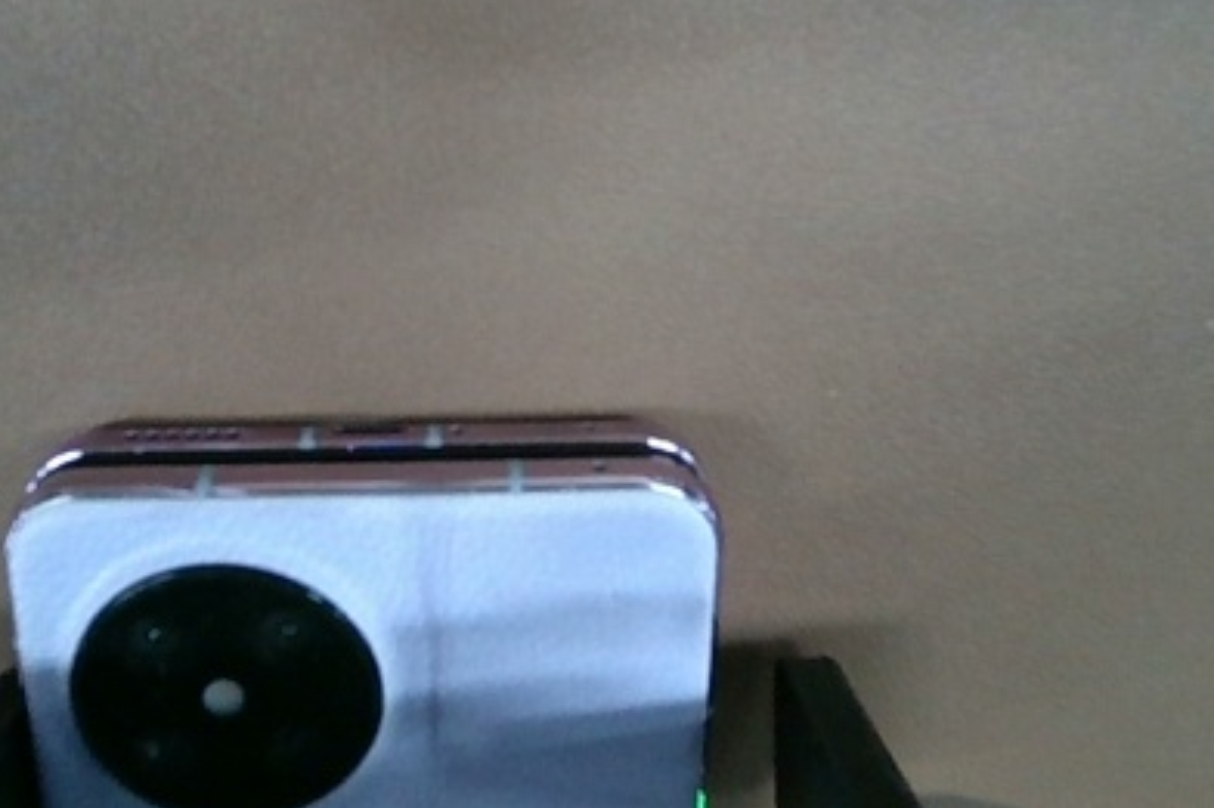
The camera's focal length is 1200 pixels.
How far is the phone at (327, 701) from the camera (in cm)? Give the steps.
True size ≈ 7.0 cm
Endpoints: (29, 701), (707, 701)
Size in pixels = 707 - 29 = 678 px
Distance from the camera = focal length × true size / size in pixels = 1200 × 7.0 / 678 = 12.4 cm
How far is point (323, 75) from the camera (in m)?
0.12
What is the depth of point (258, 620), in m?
0.12
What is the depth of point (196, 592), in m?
0.12
